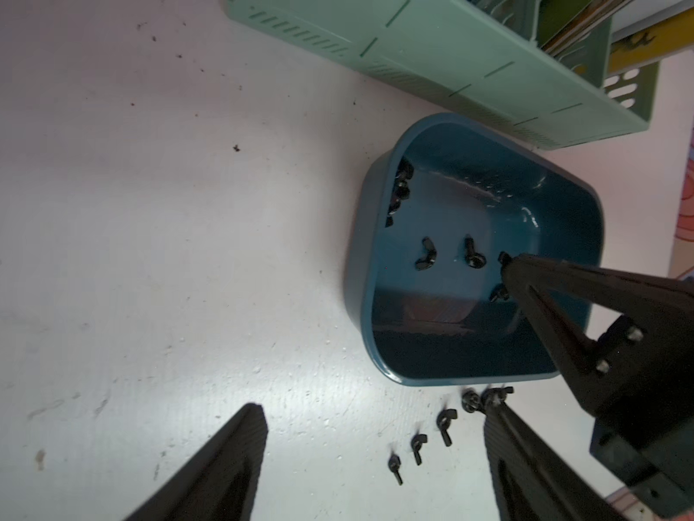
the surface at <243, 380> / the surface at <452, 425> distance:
216 mm
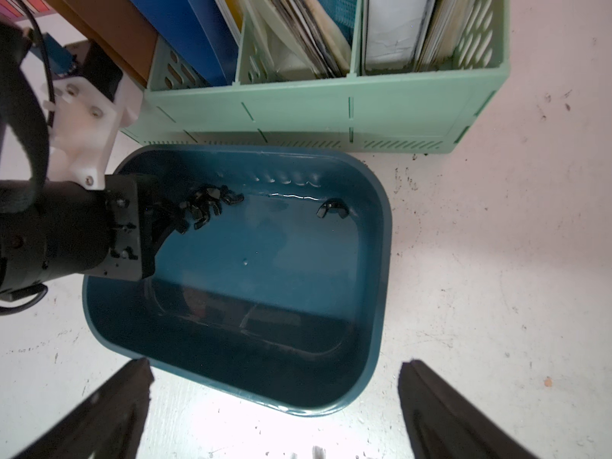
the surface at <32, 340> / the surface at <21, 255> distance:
277 mm
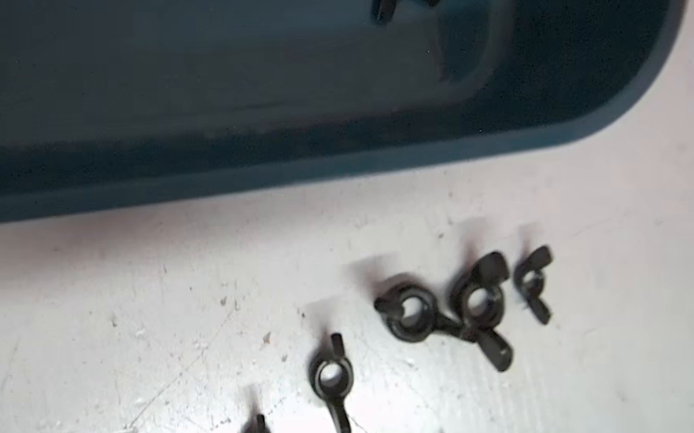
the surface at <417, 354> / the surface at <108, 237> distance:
120 mm
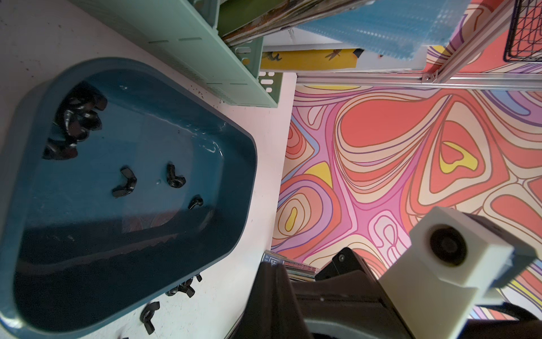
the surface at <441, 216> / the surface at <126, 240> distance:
266 mm
